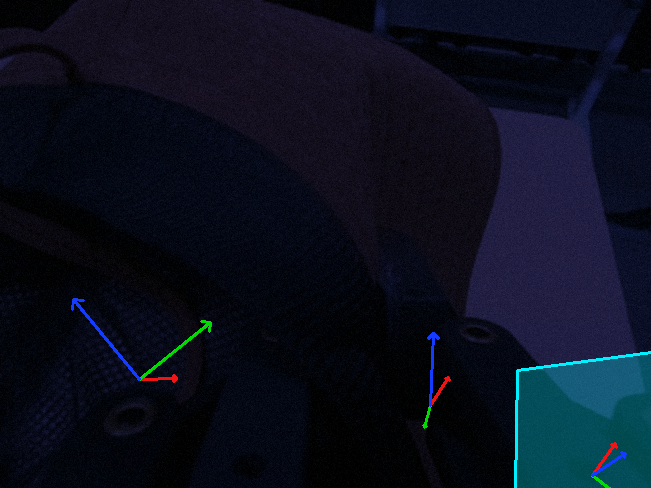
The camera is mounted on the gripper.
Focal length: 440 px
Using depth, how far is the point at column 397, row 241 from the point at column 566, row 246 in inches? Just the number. 11.1
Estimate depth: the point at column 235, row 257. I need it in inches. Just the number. 2.9
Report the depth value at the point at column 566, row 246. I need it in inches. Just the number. 13.3
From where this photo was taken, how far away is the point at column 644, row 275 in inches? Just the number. 44.2
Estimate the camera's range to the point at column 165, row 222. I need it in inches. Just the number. 2.9
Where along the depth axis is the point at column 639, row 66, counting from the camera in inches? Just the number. 75.4
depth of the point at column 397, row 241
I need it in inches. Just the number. 4.2
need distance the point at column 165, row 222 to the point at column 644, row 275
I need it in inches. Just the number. 52.4
